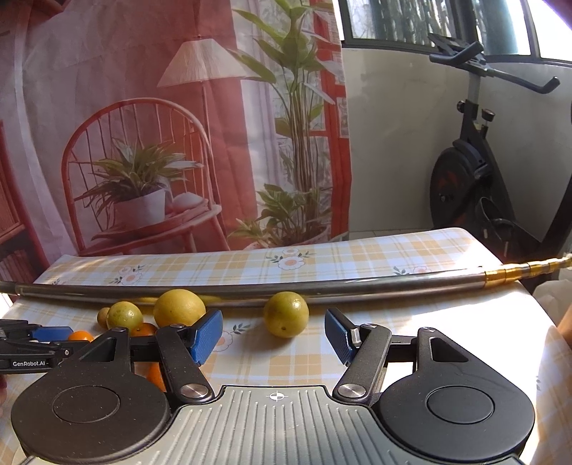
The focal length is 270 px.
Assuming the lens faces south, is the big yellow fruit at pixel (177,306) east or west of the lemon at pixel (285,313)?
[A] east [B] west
[A] east
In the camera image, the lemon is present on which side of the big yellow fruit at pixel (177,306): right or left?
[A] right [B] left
[A] right
